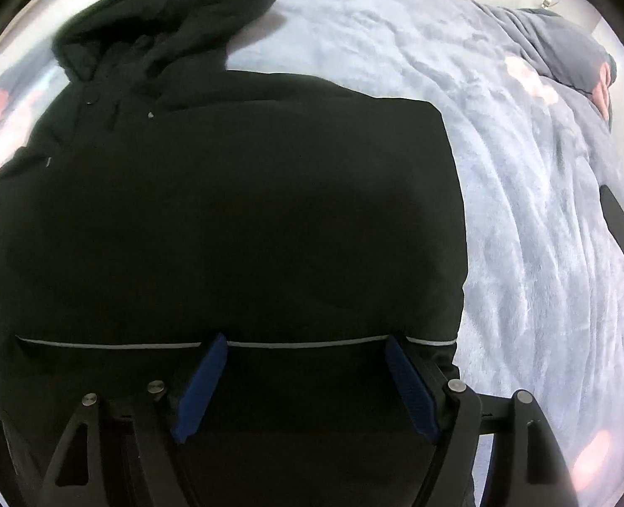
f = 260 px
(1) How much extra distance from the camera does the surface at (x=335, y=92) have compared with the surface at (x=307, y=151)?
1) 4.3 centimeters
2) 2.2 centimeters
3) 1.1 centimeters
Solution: 2
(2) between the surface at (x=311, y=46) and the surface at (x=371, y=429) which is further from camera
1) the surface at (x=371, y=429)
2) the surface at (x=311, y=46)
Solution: 2
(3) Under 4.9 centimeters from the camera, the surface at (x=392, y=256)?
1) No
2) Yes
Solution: 1
